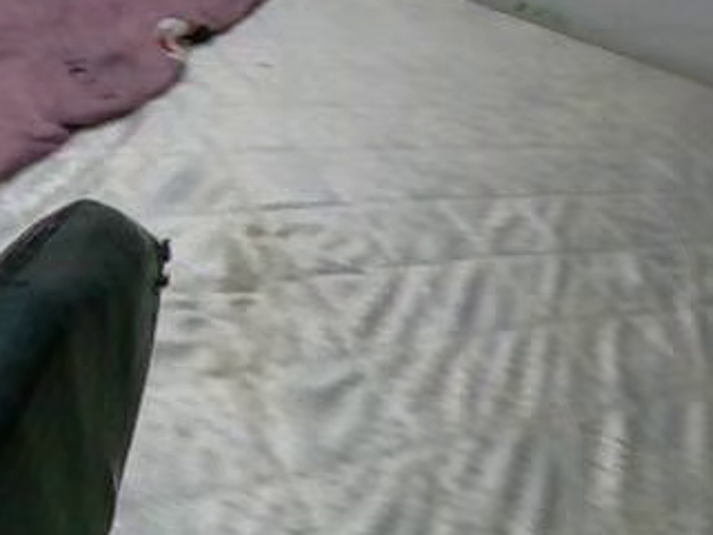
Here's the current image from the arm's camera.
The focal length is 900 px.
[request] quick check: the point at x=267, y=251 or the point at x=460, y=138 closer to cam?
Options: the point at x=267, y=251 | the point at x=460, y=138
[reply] the point at x=267, y=251
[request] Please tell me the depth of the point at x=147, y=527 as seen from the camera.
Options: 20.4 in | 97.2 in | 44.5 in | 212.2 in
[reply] 20.4 in
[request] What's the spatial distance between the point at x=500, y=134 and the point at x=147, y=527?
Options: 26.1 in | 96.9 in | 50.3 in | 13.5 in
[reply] 26.1 in
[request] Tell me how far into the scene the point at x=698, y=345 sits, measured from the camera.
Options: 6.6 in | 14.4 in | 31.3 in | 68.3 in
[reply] 31.3 in
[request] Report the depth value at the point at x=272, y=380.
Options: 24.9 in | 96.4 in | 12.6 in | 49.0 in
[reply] 24.9 in
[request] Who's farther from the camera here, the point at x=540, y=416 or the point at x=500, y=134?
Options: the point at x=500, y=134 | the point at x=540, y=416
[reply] the point at x=500, y=134
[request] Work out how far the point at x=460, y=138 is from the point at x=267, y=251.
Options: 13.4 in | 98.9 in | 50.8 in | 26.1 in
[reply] 13.4 in
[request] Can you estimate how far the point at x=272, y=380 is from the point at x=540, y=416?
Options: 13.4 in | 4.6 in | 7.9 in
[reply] 7.9 in
